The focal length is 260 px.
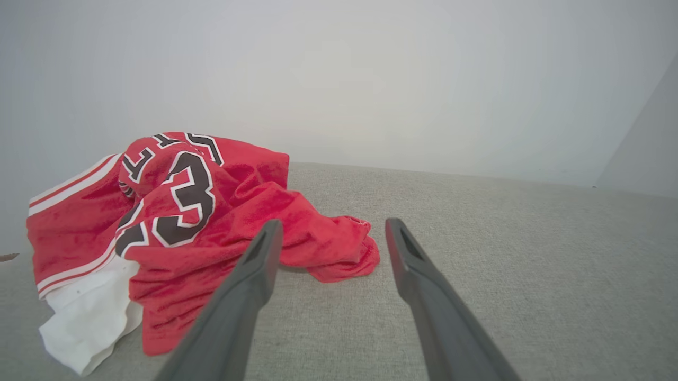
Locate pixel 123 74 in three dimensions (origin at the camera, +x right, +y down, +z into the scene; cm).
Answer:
(-42.0, -21.7, 49.8)

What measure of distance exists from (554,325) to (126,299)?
1.070 ft

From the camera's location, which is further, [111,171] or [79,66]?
[79,66]

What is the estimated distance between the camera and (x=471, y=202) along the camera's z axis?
0.327 meters

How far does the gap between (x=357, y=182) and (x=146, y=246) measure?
25.1 centimetres

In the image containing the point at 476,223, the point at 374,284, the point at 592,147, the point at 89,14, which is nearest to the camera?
the point at 374,284

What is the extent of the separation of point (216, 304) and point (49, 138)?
0.822 meters

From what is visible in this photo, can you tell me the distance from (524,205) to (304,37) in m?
0.433

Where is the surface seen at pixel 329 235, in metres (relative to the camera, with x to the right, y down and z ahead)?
(-0.005, 0.040, 0.205)

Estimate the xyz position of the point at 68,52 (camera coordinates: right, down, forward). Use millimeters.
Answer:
(-521, -257, 475)

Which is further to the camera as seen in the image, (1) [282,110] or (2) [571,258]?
(1) [282,110]

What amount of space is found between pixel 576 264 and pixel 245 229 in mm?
312

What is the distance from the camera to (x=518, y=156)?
1.910 ft

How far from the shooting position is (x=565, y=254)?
0.256 metres

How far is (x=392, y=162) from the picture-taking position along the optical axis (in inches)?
22.96

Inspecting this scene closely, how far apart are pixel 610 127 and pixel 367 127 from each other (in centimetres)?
54.7

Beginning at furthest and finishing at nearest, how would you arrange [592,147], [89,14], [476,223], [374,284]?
[592,147]
[89,14]
[476,223]
[374,284]

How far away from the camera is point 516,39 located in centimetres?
45.7

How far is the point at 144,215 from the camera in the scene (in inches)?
7.22

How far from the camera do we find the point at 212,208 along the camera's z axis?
0.663 feet

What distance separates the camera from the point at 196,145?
0.235m

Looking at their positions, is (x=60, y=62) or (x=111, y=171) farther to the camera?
(x=60, y=62)

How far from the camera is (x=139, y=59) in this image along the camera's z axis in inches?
19.03
